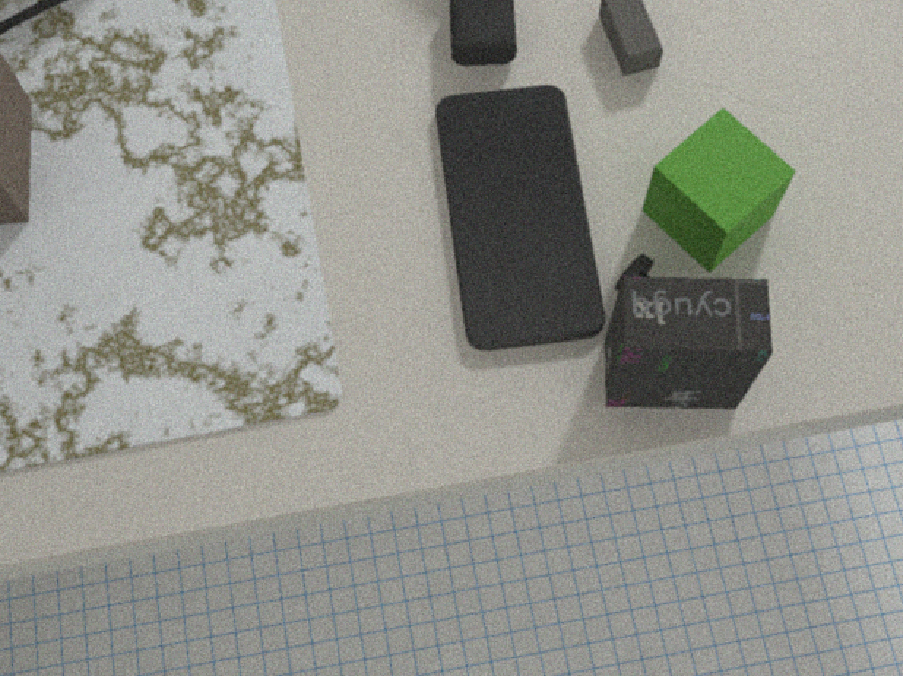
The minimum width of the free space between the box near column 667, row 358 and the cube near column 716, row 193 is 4.0 centimeters.
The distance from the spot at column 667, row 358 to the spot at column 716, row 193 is 10.6 centimeters.
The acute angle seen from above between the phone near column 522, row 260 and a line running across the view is 83 degrees.
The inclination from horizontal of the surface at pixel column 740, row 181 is 0 degrees.
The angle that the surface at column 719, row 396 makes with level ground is 90 degrees.
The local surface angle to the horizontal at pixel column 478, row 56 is 90 degrees.
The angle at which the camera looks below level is 69 degrees.
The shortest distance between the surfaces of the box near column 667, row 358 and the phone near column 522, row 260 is 0.4 centimeters.
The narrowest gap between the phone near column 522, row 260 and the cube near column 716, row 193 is 3.1 centimeters.
